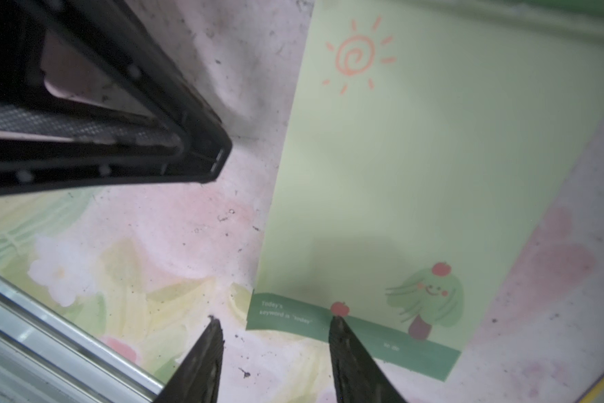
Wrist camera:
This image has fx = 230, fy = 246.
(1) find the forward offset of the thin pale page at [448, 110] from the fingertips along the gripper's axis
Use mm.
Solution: ~16 mm
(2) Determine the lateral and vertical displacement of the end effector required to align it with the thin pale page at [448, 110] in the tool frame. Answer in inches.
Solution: Right 2.2 in, then up 3.1 in
